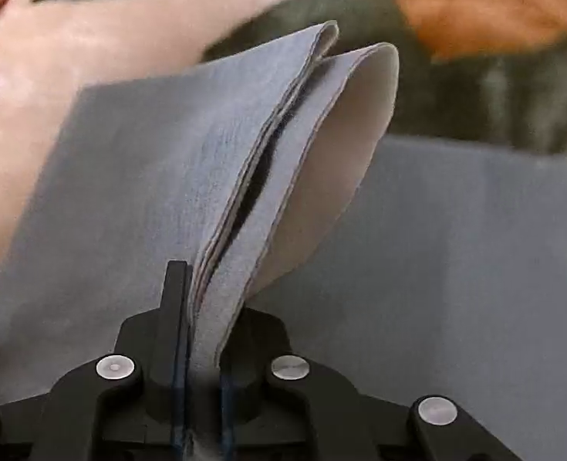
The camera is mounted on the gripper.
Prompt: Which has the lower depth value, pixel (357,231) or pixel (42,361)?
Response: pixel (42,361)

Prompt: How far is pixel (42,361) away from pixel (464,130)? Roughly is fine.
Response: 22 centimeters

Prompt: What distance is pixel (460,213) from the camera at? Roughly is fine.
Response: 20 centimeters

